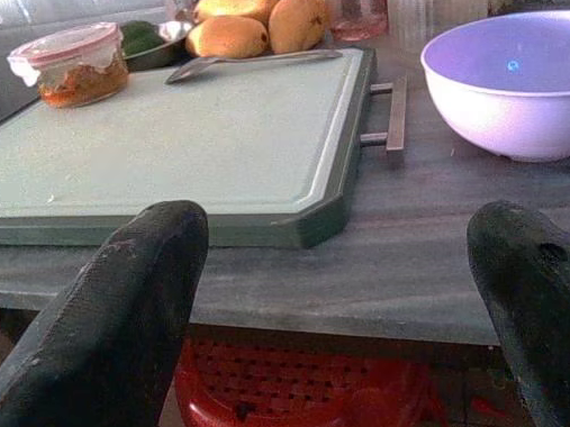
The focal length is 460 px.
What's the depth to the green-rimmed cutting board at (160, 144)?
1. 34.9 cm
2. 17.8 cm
1
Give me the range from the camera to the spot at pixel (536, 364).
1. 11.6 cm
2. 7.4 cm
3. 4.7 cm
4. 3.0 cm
2
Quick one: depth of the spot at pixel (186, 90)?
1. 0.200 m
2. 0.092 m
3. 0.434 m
3
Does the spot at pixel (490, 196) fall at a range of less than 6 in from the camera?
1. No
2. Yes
1
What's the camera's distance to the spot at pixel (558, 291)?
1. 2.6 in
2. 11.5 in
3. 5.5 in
1
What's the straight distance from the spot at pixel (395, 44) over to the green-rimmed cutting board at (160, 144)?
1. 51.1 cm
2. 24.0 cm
2
